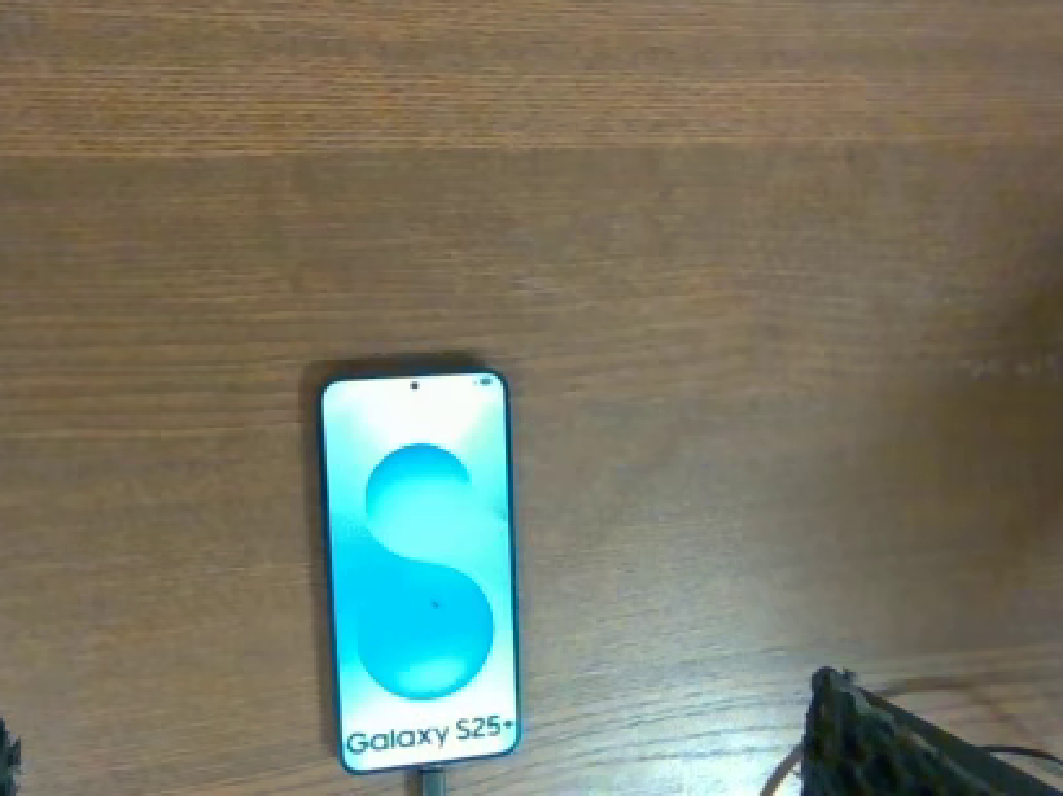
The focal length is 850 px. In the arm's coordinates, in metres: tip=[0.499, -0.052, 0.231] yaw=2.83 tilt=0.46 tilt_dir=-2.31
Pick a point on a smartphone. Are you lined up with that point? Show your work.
Smartphone: at (418, 436)
Going straight down, the gripper lands at: (285, 498)
Offset right in the picture ≈ 0.051 m
Offset up in the picture ≈ 0.025 m
Picture right, in the arm's axes = (cos(yaw), sin(yaw)) = (cos(2.83), sin(2.83)) = (-0.952, 0.307)
Picture up, in the arm's axes = (-sin(yaw), cos(yaw)) = (-0.307, -0.952)
Move = offset right · picture right + offset up · picture up = 0.051 · (-0.952, 0.307) + 0.025 · (-0.307, -0.952) = (-0.056, -0.008) m
Goal = tip + move = (0.499, -0.052) + (-0.056, -0.008) = (0.443, -0.060) m
Distance to move = √((-0.056)² + (-0.008)²) = 0.057 m
Lined up (within 0.02 m)? 0.057 ≥ 0.02, so no
